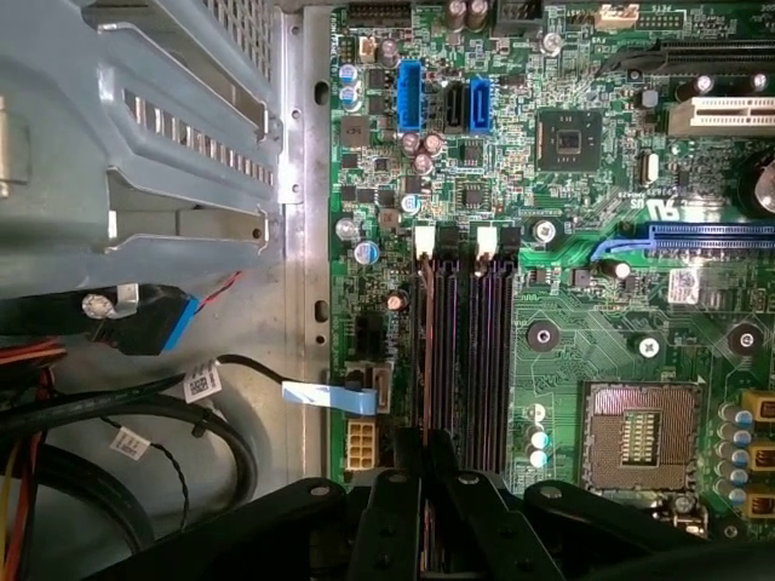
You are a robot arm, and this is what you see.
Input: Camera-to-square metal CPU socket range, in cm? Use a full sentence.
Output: Looking through the camera, the square metal CPU socket is about 18.3 centimeters away.
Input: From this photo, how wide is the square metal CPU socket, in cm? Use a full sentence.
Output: Width-wise, the square metal CPU socket comes in at 4.3 centimeters.
